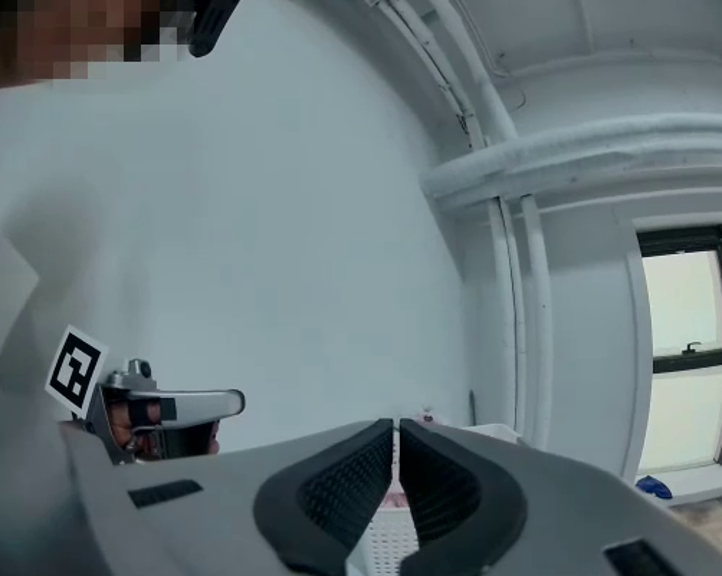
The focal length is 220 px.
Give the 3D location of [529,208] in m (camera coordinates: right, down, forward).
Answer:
(0.937, -0.479, 0.991)

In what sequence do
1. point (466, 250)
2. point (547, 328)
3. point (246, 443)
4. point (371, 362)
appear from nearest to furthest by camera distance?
point (246, 443) → point (371, 362) → point (547, 328) → point (466, 250)

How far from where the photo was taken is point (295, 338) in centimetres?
52.9

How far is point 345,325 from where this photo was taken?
2.121 feet

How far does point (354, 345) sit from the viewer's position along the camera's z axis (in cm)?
65.4

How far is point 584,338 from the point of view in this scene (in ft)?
2.741

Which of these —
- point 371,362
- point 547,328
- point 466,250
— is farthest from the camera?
point 466,250

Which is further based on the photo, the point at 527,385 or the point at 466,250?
the point at 466,250

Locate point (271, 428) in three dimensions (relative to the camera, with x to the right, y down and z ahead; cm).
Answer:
(-21.7, 31.5, 43.2)

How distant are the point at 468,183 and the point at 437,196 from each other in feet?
0.650

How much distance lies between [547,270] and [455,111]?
126.5cm

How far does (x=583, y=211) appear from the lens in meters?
0.907

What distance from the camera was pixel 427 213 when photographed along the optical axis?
3.810 ft

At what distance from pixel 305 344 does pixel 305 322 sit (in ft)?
0.181

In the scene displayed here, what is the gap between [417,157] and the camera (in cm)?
120.9

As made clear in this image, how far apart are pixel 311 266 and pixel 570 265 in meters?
1.419

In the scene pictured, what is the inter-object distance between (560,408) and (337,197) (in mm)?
1612

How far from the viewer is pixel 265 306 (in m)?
0.491

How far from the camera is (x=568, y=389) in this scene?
83.9 centimetres

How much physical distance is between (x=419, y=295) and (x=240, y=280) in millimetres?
733

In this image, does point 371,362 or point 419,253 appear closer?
point 371,362

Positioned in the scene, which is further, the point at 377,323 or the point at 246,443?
the point at 377,323

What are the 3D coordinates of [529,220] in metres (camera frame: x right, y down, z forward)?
(0.929, -0.408, 0.988)
